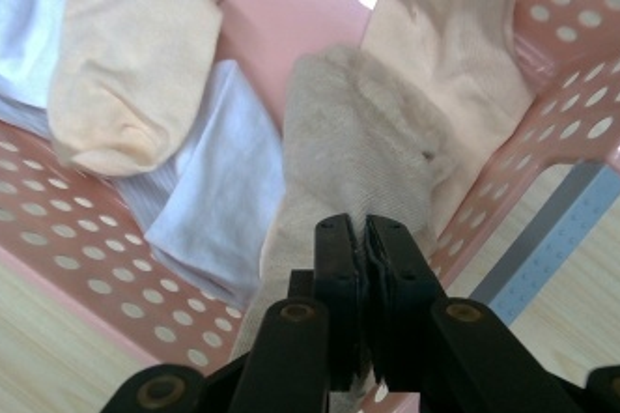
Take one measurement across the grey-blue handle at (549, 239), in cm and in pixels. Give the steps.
Actual span ≈ 1.5 cm
Edges: (529, 222), (568, 254)
Span in the image = √((568 − 529)² + (254 − 222)²) = 50 px
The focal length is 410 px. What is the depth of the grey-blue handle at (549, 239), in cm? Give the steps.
Depth = focal length × actual span / span in the image = 410 × 1.5 / 50 = 12.3 cm
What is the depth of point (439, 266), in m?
0.178
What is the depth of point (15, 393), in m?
0.233
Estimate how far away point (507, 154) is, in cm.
19.0
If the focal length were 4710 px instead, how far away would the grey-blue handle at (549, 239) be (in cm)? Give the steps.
Depth = focal length × actual span / span in the image = 4710 × 1.5 / 50 = 141.3 cm
